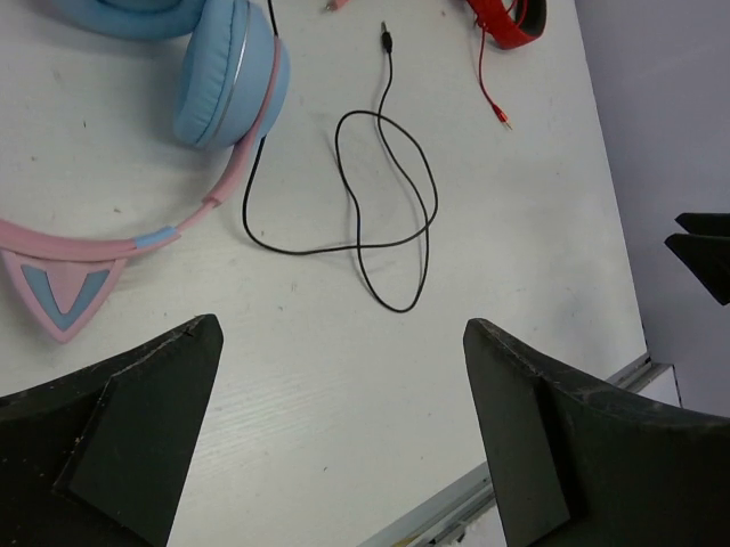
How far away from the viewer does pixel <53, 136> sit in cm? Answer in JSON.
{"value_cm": 24.7}

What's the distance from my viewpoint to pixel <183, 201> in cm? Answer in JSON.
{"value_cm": 28.8}

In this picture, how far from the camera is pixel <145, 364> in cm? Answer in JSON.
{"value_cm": 10.3}

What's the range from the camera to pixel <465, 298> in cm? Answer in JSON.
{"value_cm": 45.7}

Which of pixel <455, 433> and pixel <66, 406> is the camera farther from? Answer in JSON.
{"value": "pixel <455, 433>"}

